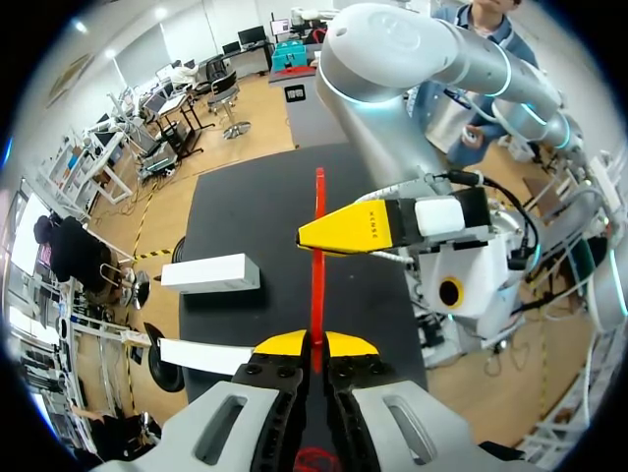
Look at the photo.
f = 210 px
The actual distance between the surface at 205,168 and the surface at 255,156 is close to 0.605 meters.
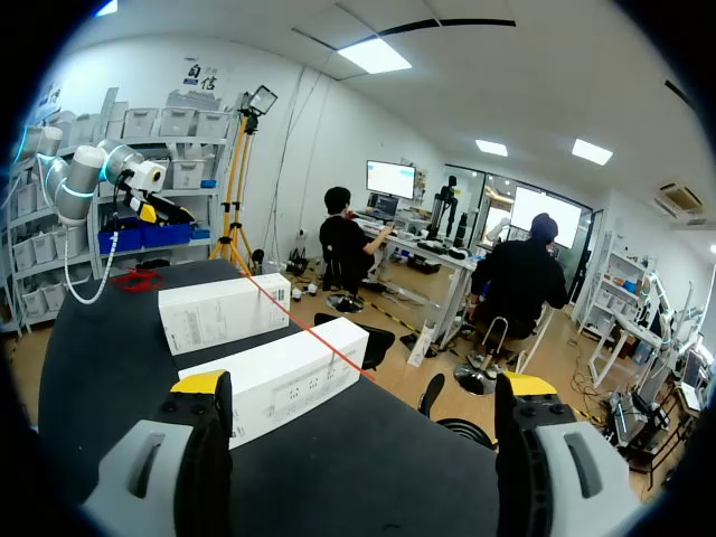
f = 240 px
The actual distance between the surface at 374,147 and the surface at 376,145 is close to 0.053 meters.
